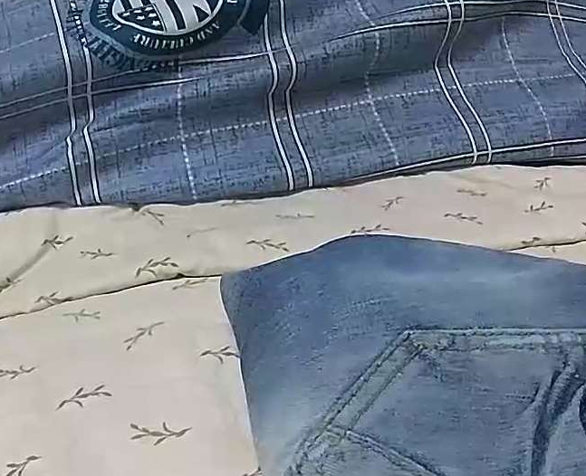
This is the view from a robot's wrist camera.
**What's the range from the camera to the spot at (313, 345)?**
approximately 18.7 cm

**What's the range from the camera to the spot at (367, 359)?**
approximately 17.7 cm

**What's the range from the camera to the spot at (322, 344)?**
approximately 18.6 cm

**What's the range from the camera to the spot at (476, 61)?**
approximately 47.9 cm

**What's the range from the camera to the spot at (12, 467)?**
approximately 20.2 cm

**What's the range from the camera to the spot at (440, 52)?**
approximately 46.3 cm

